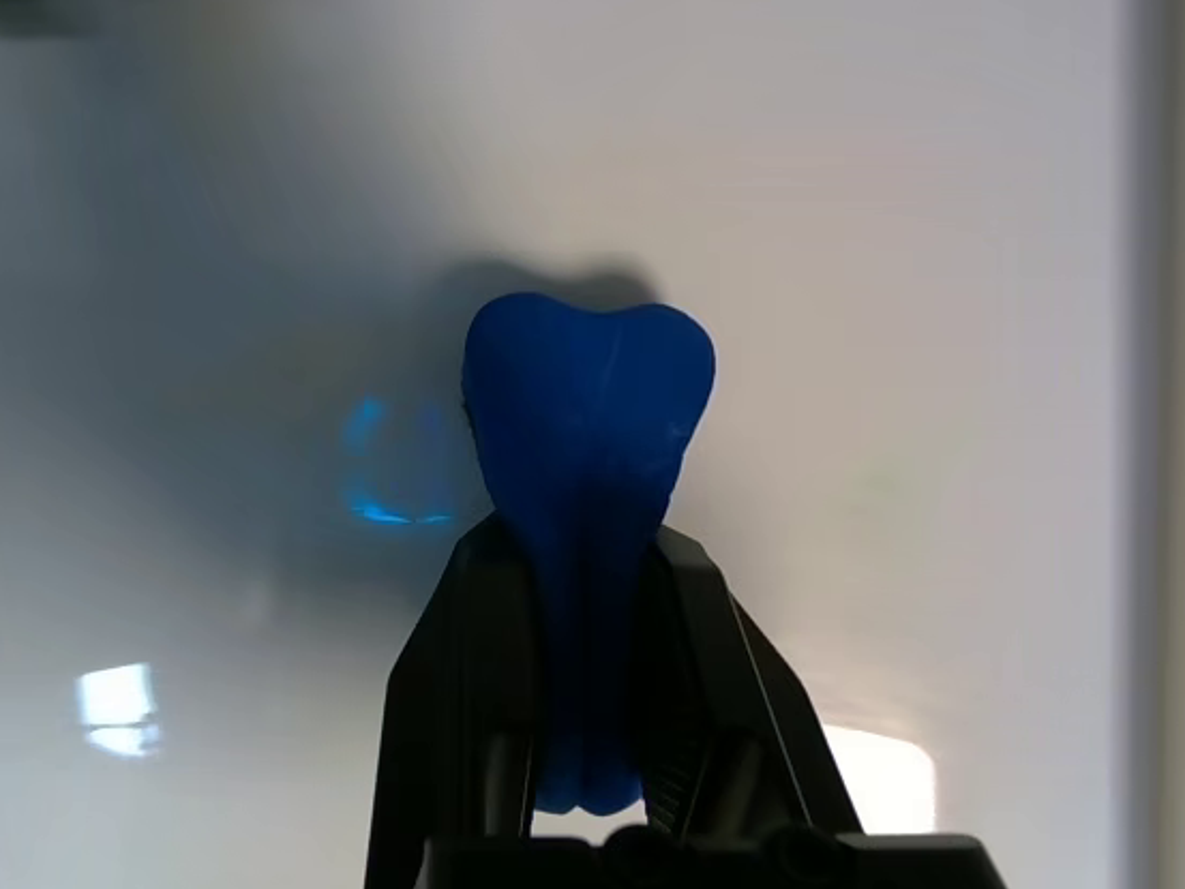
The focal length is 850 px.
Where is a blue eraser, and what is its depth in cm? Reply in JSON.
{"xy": [586, 403], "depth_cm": 11.8}
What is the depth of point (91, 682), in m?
0.15
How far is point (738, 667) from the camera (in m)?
0.10
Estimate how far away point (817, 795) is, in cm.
8.2
